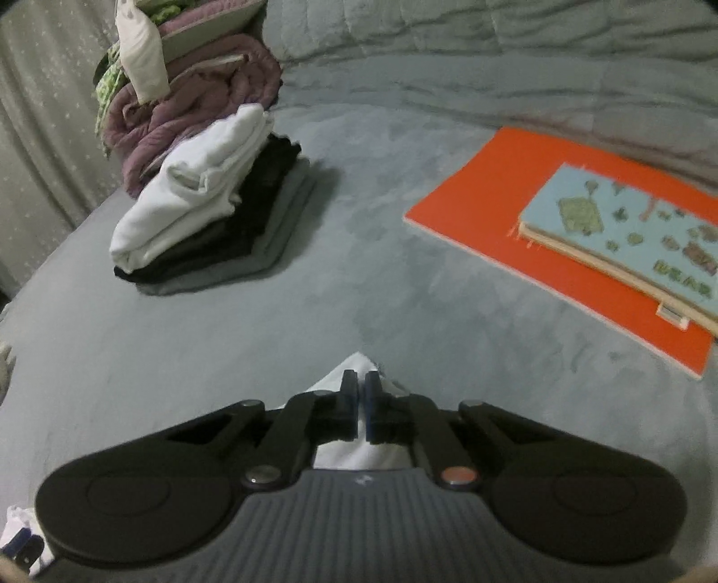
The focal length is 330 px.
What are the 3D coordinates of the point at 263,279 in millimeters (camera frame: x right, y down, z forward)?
(-79, -15, 261)

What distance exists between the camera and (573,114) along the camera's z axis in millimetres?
213

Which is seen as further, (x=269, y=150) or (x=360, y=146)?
(x=360, y=146)

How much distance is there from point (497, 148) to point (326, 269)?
0.604 ft

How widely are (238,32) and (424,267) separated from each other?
88.0 centimetres

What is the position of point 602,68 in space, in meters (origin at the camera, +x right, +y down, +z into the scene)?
(0.210, -0.199, 0.179)

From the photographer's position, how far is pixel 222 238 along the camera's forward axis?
236 mm

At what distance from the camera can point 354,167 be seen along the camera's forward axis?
1.079 ft

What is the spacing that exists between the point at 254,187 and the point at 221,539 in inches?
10.10

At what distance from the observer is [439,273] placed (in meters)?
0.20

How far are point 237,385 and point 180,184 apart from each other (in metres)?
0.15

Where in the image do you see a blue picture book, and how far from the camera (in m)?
[637, 237], 0.142 m

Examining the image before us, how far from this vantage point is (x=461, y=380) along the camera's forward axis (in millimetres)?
151

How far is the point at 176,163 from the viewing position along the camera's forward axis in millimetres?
204

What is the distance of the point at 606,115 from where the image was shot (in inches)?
7.43

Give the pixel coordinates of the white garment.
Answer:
[355,367]

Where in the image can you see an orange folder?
[479, 198]

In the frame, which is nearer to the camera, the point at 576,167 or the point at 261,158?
the point at 576,167

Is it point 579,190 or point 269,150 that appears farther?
point 269,150

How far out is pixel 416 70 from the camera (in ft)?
1.19
